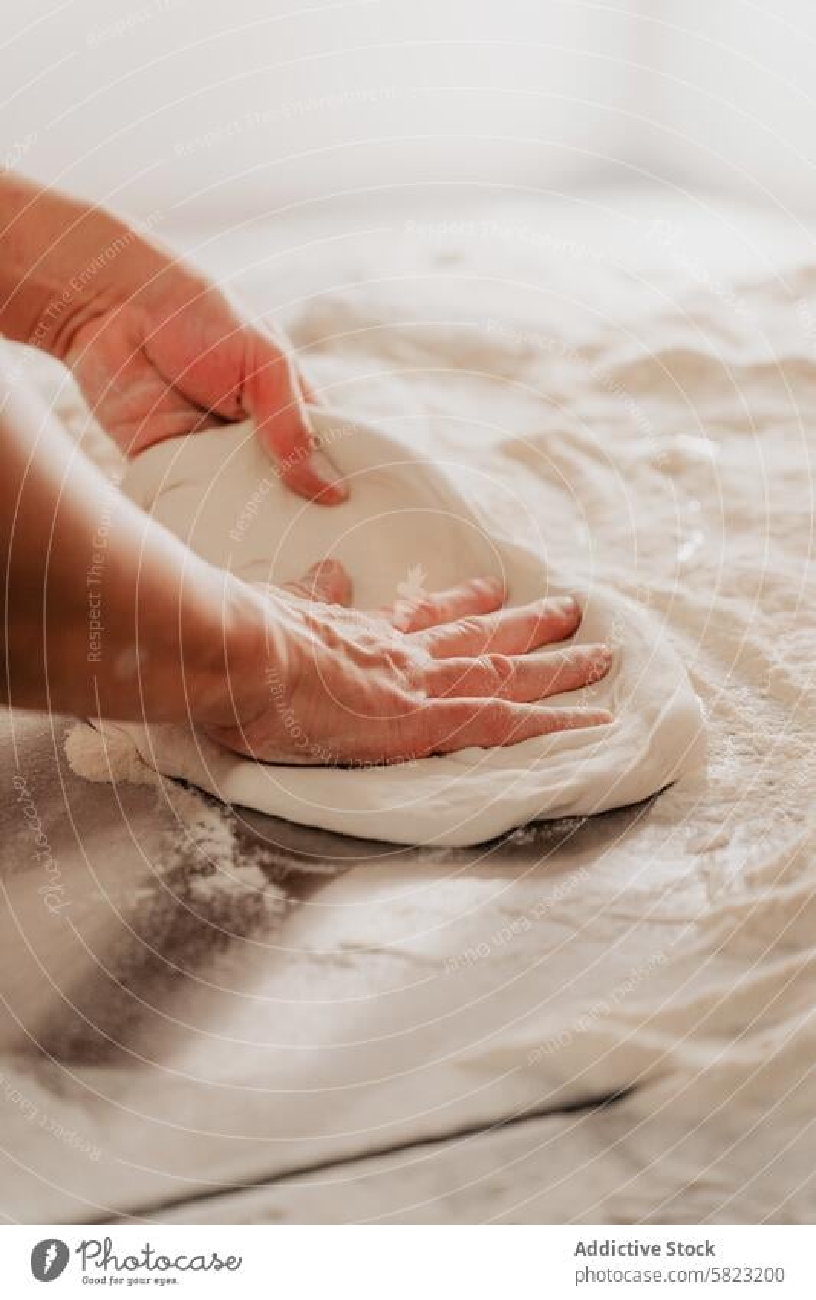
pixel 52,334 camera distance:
102.9 centimetres
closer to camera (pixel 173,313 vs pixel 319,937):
pixel 319,937
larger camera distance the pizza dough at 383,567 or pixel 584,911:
the pizza dough at 383,567
